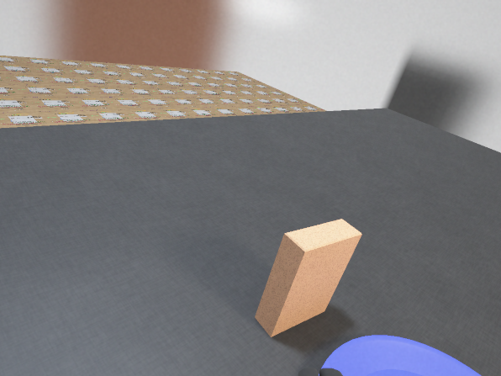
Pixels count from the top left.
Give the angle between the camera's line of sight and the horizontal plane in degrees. 26
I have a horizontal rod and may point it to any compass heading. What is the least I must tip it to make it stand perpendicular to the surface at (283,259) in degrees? 0
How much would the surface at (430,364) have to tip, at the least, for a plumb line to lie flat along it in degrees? 67
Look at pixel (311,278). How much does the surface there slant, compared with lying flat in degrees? 90
